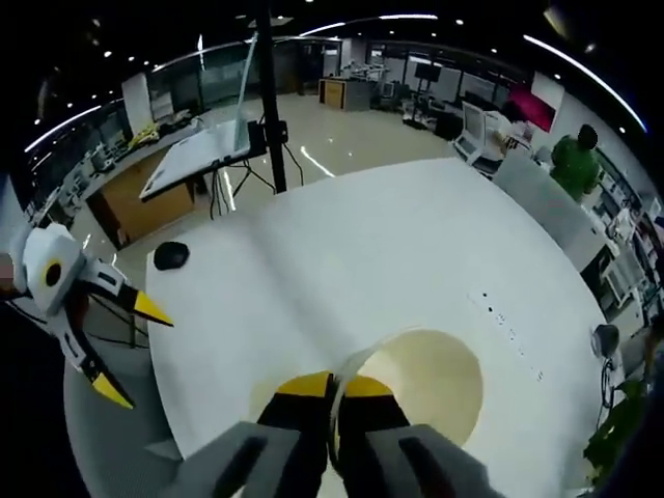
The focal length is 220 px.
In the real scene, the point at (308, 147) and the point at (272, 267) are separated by 243 cm, point to point.
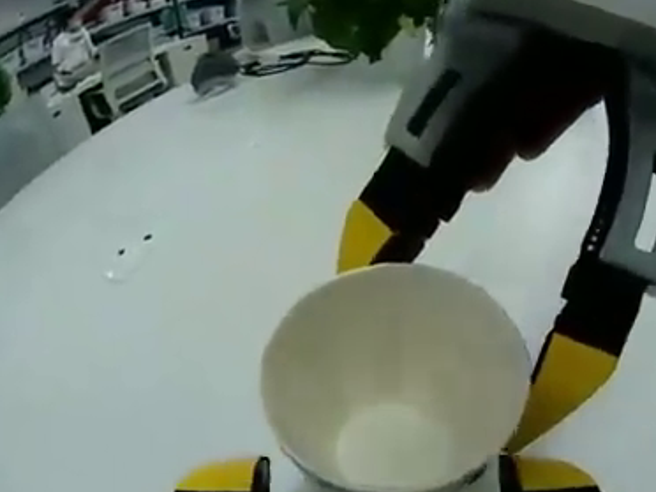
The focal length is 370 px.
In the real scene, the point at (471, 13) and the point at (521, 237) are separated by 23 cm, point to point.
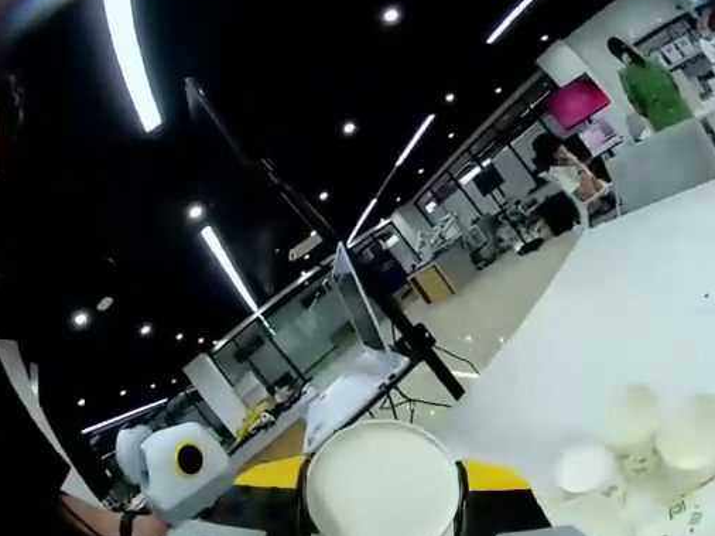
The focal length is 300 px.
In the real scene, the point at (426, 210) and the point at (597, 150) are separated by 382 cm, point to point.
